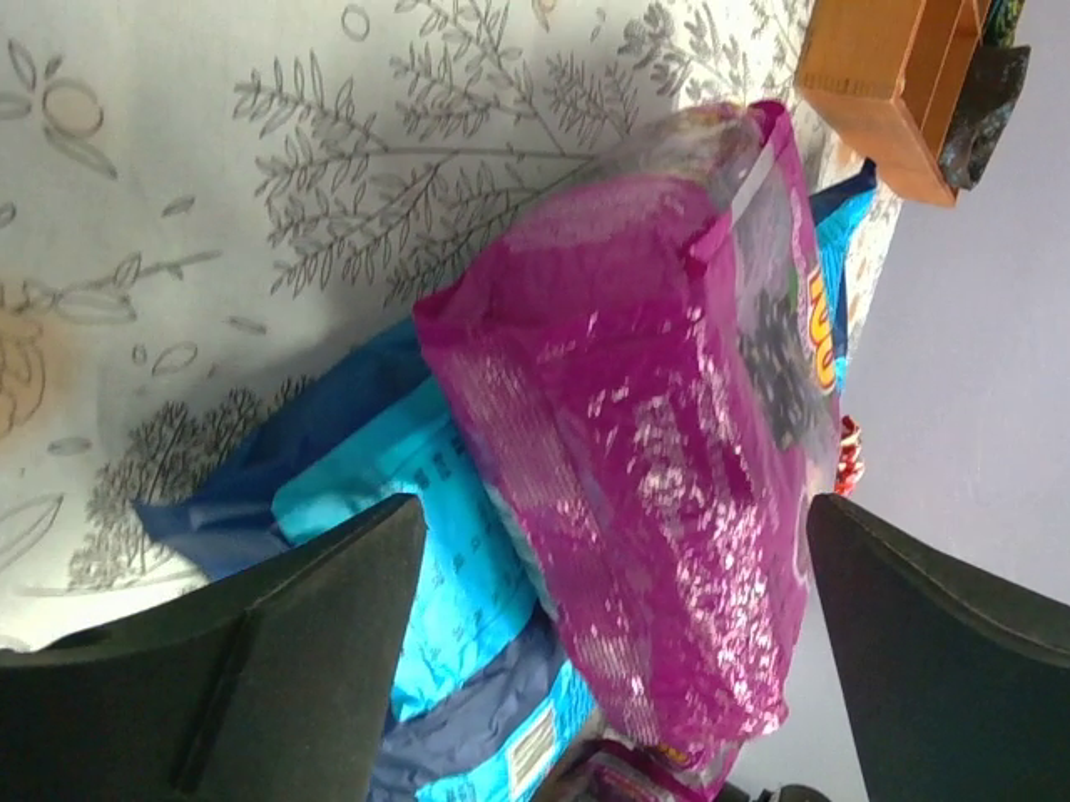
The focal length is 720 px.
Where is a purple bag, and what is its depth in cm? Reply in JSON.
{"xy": [627, 333], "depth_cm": 12.8}
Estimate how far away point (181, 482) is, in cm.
14.2
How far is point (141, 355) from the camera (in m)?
0.127
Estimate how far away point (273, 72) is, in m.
0.131
